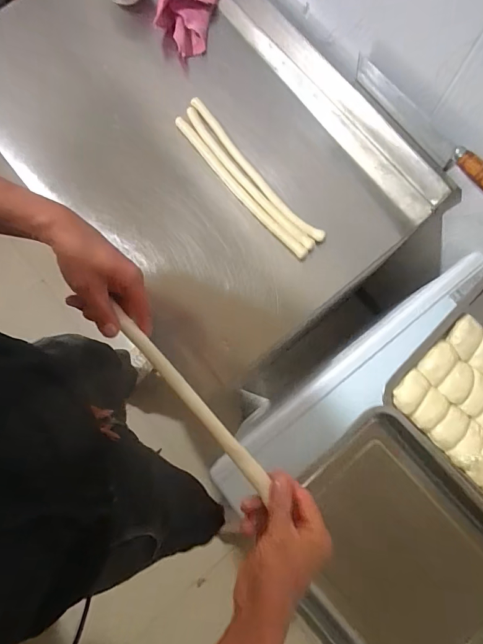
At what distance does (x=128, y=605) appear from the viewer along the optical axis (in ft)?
4.59

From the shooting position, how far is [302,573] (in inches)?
14.87

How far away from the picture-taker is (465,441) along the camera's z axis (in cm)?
57.6

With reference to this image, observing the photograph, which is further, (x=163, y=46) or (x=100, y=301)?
(x=163, y=46)

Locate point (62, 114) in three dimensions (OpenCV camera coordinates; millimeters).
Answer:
(-357, -420, 818)

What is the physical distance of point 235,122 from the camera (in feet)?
2.79

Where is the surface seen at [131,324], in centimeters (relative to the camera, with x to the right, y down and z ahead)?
(-12.6, 0.1, 47.7)

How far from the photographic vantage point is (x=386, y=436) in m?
0.61

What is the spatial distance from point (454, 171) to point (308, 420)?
51.0cm

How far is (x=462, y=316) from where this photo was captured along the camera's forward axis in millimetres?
615

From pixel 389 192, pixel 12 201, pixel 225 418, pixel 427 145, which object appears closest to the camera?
pixel 12 201

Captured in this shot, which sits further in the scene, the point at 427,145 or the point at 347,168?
the point at 347,168

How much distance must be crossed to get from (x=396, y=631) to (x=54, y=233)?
721 mm

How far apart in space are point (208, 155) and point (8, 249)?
1.27m

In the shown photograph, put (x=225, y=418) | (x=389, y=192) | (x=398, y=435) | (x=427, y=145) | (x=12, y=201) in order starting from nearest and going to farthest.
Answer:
1. (x=12, y=201)
2. (x=398, y=435)
3. (x=427, y=145)
4. (x=389, y=192)
5. (x=225, y=418)

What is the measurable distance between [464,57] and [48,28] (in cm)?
88.9

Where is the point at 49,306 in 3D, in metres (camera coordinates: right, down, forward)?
(-0.813, -0.072, 1.772)

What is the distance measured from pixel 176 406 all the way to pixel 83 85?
3.417 ft

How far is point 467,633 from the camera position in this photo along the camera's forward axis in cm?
57.1

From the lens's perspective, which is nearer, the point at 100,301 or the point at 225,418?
the point at 100,301

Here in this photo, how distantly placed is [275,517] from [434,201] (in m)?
0.65

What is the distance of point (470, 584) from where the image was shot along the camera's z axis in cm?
59.3

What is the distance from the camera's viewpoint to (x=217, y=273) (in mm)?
766
